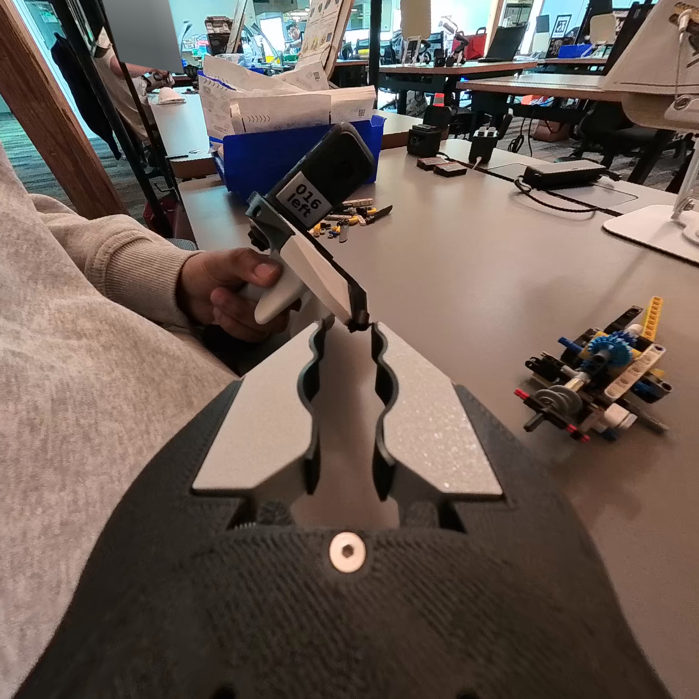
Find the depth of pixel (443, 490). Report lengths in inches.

~2.5 in.

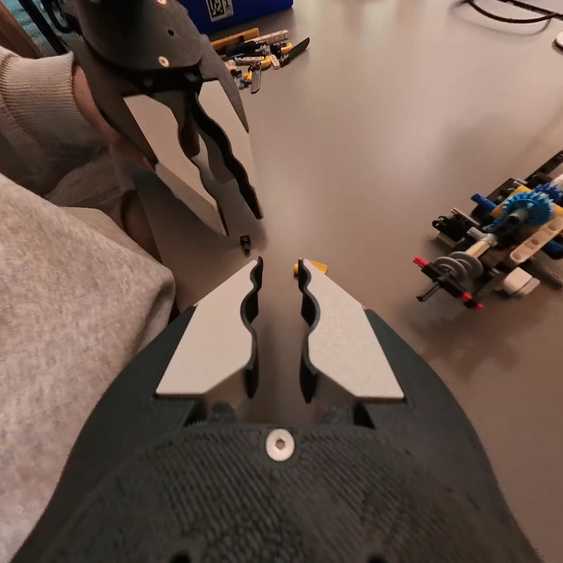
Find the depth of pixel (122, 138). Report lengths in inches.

~7.3 in.

